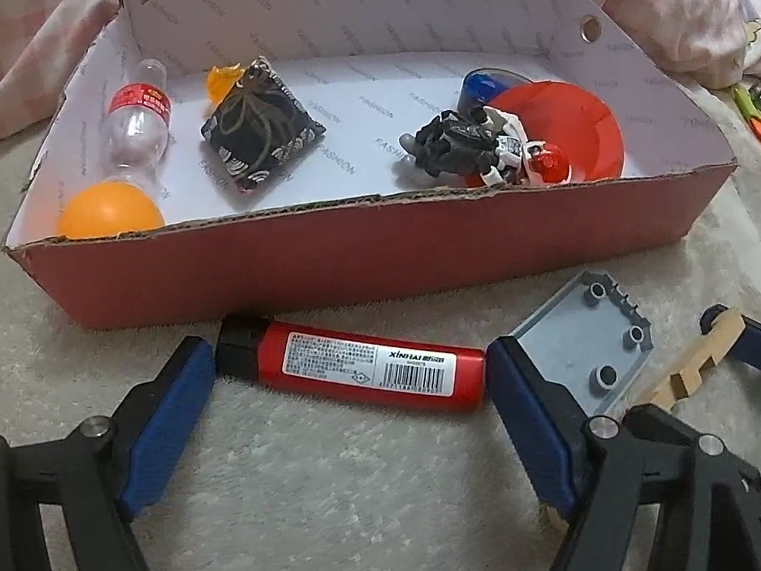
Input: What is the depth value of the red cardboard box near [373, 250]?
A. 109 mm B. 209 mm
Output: A.
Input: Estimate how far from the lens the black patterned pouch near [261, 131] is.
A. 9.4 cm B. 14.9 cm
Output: B.
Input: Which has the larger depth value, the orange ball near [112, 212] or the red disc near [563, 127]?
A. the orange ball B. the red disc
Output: B.
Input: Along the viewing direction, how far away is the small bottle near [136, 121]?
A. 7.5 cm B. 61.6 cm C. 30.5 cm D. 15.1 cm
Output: D.
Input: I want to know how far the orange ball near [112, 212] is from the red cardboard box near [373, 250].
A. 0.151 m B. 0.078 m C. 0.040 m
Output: B.
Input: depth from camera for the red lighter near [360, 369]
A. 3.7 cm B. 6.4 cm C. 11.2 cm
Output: C.
